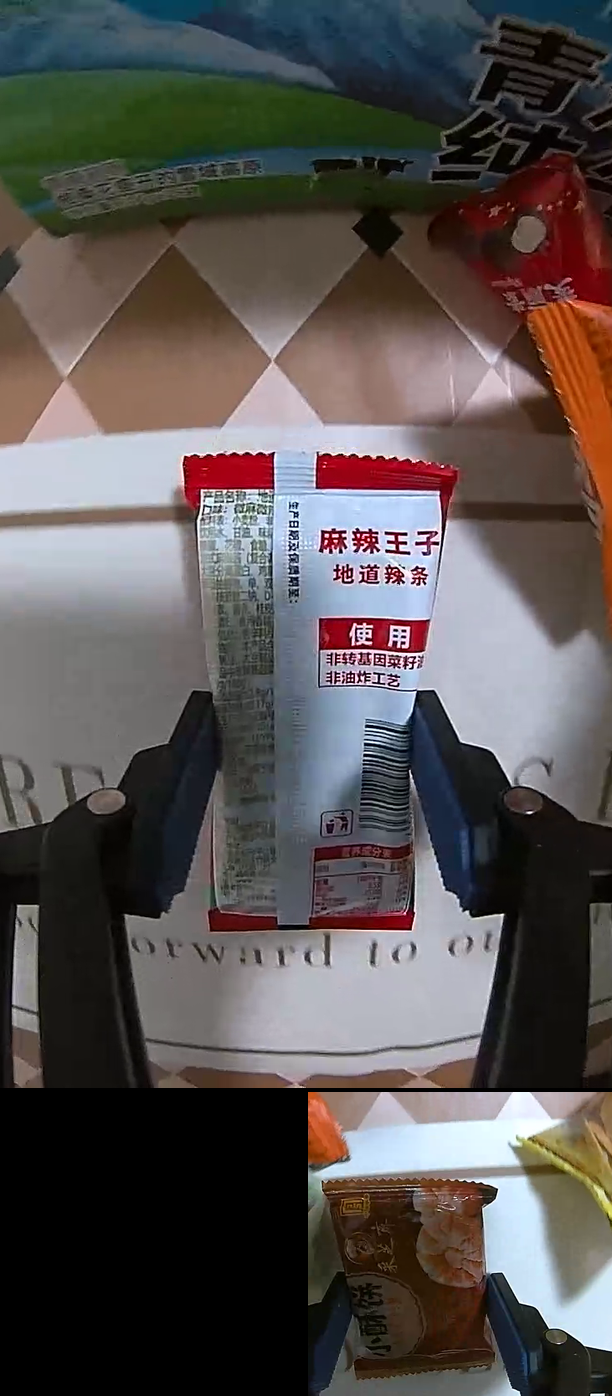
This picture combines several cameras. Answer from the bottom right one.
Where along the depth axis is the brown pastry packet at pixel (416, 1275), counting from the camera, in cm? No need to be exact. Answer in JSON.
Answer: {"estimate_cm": 11}
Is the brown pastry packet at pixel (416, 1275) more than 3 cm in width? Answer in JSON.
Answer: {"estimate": true}
